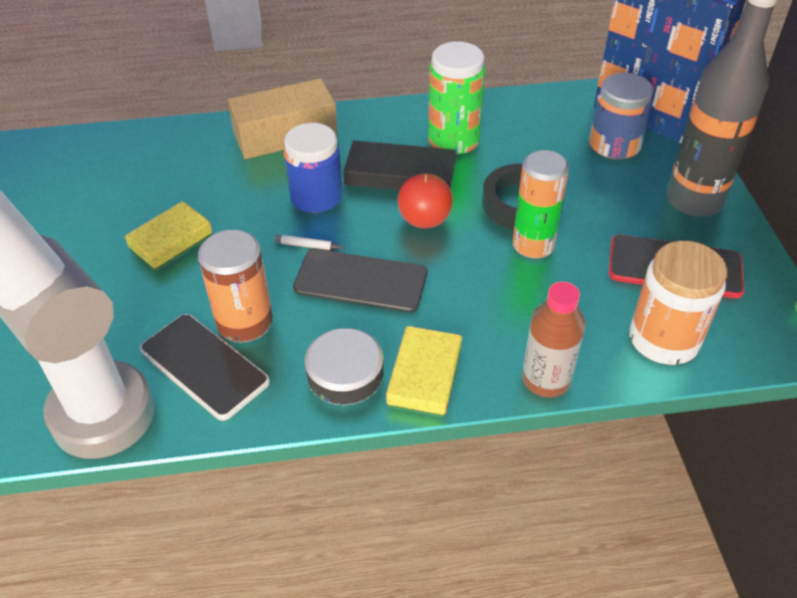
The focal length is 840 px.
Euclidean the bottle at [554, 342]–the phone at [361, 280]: 10.9 inches
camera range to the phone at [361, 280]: 40.2 inches
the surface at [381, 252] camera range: 41.9 inches
